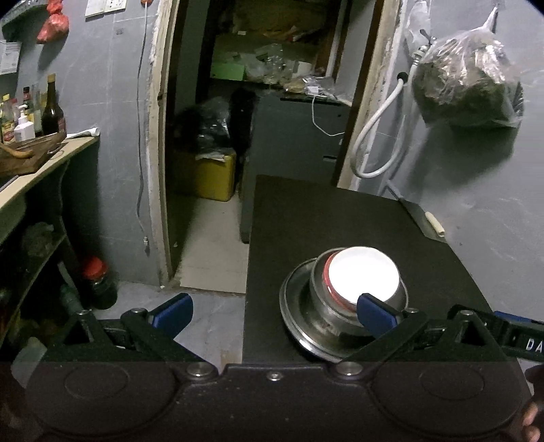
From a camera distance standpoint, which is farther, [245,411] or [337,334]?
[337,334]

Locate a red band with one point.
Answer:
[333, 290]

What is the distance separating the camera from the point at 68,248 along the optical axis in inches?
33.37

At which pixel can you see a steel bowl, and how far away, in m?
(323, 306), 0.265 m

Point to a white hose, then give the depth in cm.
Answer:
(363, 132), 67.7 cm

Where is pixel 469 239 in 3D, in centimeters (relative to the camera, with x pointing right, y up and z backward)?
(45.5, -1.2, -47.1)

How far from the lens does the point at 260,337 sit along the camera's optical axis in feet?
0.906

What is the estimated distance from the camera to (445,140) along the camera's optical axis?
21.98 inches

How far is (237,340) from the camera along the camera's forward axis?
3.479 ft

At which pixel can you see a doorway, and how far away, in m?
(258,102), 1.076 m

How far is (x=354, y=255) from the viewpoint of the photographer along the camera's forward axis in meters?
0.305

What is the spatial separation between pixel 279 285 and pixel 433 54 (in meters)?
0.569

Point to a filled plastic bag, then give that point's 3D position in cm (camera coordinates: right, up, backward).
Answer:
(466,85), at (37.1, 28.9, -32.4)

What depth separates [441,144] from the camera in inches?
22.74

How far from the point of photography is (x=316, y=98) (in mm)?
1141

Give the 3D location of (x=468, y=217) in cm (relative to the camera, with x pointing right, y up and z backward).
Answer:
(45.9, 4.0, -47.7)

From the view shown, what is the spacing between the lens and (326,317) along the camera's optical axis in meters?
0.267

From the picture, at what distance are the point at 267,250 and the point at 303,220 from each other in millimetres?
126

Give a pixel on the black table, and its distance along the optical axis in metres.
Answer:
(340, 218), 0.528 metres

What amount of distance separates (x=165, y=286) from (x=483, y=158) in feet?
4.534

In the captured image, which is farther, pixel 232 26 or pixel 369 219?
pixel 232 26

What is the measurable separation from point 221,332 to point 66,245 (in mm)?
810

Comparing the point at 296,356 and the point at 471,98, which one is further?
the point at 471,98
